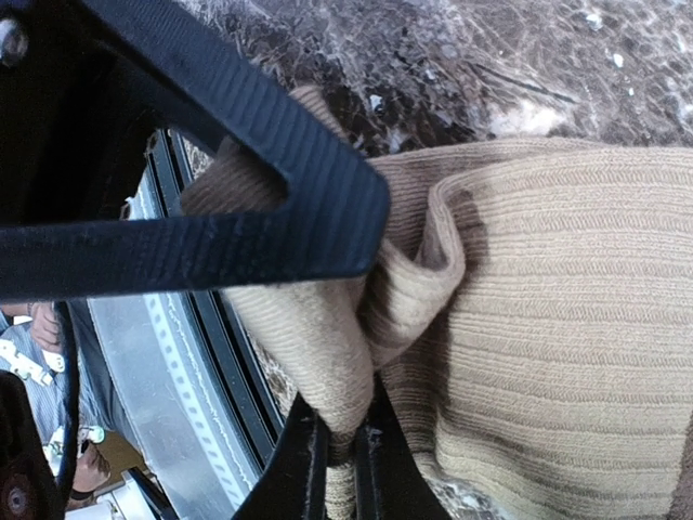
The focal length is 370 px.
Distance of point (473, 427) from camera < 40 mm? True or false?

False.

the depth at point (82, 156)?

I'd estimate 7 cm.

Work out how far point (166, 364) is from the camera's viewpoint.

That's 24 cm.

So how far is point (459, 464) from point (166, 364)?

~22 cm

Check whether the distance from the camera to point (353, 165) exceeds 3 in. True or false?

False.

